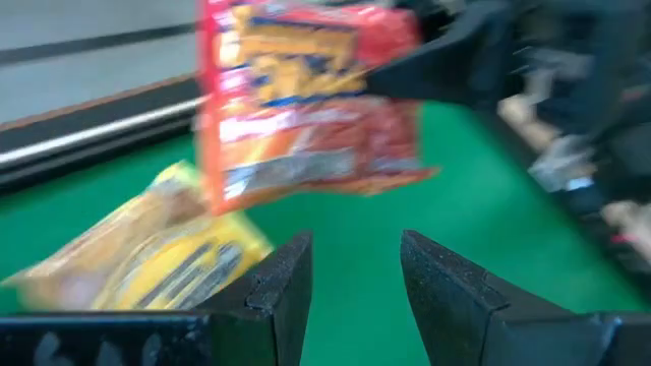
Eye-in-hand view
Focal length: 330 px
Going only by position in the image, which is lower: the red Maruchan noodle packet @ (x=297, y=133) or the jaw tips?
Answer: the jaw tips
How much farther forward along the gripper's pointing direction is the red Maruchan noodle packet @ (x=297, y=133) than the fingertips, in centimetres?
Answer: 7.2 cm
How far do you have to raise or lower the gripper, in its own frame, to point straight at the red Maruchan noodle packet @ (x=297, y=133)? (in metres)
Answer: up: 0.023 m
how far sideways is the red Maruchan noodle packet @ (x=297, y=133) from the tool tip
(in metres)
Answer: left: 0.026 m
